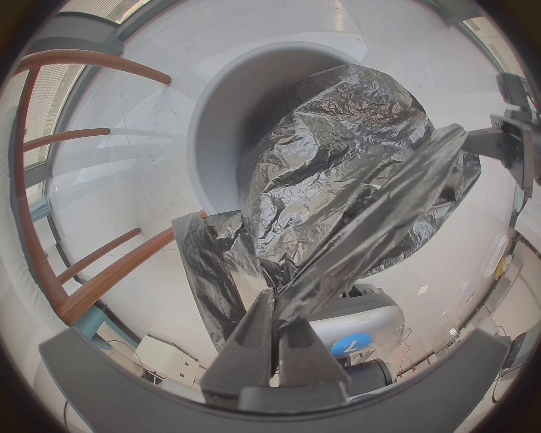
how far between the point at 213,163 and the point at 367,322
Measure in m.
My estimate is 0.428 meters.
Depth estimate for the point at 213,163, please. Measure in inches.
It's about 5.9 inches away.
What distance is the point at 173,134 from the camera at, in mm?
337 millimeters, roughly.
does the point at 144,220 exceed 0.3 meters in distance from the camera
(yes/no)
yes
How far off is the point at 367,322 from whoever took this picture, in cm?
Somewhere near 25.3 centimeters.
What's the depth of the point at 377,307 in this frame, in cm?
Estimated at 25.9 centimeters.
